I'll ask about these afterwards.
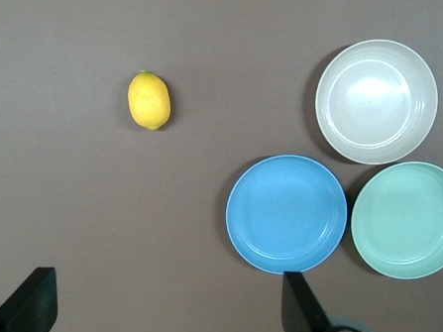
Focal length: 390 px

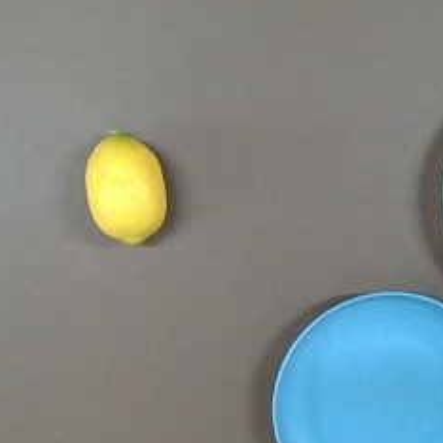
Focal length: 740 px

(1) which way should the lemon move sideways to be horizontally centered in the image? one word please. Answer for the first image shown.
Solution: right
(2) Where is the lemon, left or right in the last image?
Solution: left
